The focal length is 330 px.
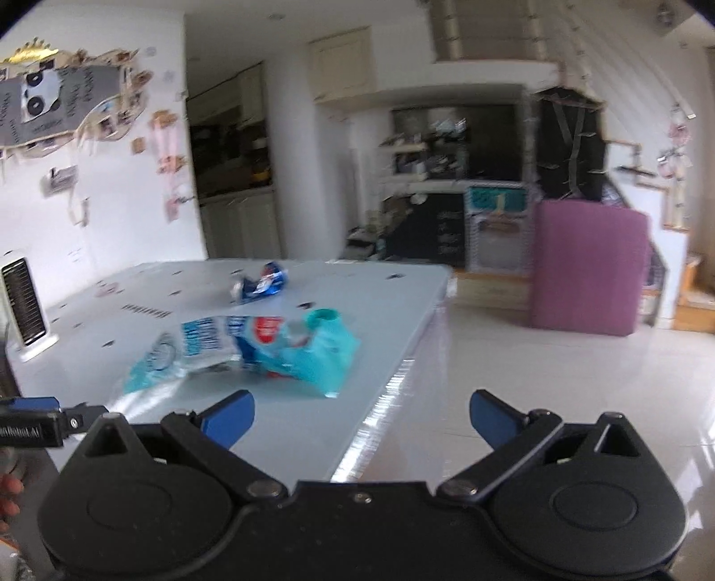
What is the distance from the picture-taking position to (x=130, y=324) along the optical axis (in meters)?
0.571

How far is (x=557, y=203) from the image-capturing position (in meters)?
1.574

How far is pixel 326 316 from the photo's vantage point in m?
0.491

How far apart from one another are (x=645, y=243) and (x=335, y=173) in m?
2.225

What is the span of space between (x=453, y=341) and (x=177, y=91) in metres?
1.985

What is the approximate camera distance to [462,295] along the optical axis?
2221 millimetres

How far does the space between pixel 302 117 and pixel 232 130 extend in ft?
4.305

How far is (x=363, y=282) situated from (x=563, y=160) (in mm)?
1660

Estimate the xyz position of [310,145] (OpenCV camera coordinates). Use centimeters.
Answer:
(-40.4, -118.3, 218.1)

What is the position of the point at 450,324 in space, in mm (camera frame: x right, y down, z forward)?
(527, 94, 2051)

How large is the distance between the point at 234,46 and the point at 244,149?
1.305 metres

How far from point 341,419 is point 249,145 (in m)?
2.842

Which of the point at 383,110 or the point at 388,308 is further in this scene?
the point at 383,110

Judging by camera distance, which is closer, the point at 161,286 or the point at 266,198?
the point at 161,286

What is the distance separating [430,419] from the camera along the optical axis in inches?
20.62

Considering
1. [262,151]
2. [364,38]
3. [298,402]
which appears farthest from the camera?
[262,151]

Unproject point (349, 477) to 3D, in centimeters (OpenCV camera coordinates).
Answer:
(-1.4, 14.1, 25.4)

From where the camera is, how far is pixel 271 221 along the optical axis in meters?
2.614

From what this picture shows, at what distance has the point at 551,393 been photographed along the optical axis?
4.376ft

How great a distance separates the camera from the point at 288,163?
2309mm

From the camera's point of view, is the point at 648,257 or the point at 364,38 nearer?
the point at 648,257

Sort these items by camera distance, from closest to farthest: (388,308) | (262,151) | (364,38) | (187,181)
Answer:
(388,308)
(187,181)
(364,38)
(262,151)

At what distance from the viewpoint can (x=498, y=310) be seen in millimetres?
2137
